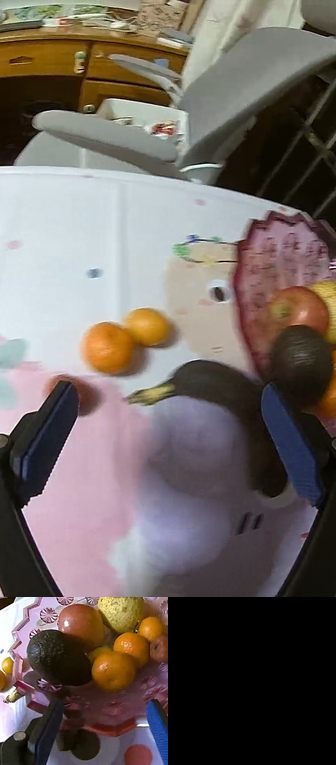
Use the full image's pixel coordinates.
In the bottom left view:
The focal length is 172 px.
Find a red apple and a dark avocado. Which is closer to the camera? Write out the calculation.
Red apple: pixel (81, 624), depth: about 20.2 cm
Dark avocado: pixel (59, 658), depth: about 16.8 cm
Compare the depths: 16.8 < 20.2
Closer to the camera: dark avocado
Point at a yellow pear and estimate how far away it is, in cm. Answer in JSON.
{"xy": [122, 610], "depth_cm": 20.8}
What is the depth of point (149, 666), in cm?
19.9
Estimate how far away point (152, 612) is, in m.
0.253
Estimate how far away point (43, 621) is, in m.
0.252
